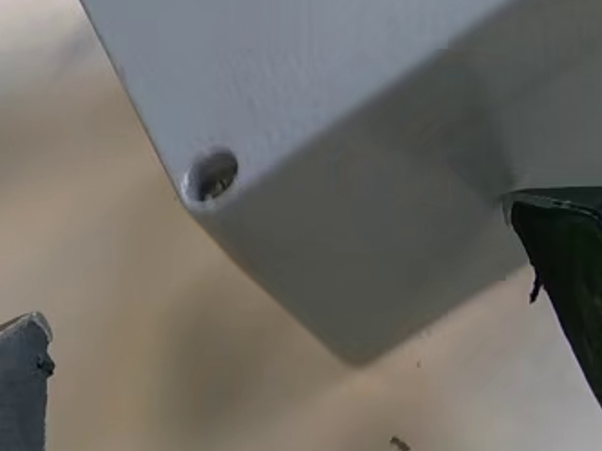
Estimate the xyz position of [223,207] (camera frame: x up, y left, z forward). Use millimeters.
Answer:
(2, 10, 87)

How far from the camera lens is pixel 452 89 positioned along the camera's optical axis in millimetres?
91

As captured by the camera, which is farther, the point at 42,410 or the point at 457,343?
the point at 457,343

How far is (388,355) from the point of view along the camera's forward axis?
0.447ft

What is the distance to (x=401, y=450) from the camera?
127mm

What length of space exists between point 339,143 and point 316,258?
0.021 meters

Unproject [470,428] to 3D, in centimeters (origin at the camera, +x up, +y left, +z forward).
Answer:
(-3.5, -2.9, 12.5)

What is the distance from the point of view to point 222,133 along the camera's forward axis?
0.091 metres

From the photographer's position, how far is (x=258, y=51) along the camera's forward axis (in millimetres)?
95

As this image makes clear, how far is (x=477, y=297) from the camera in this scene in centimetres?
13.6

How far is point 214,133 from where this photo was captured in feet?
0.299

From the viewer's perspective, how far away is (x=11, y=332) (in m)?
0.092

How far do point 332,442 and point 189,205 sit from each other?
65 millimetres

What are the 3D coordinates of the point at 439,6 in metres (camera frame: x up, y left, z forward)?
(0.026, -0.016, 0.088)

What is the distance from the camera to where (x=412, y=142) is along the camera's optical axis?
95 millimetres

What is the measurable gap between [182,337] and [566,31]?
98 millimetres

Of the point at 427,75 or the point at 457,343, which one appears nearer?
the point at 427,75

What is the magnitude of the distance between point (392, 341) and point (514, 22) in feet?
0.216

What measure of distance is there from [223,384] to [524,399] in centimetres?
5.8

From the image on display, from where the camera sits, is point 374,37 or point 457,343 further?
point 457,343

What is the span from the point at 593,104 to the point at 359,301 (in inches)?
1.77
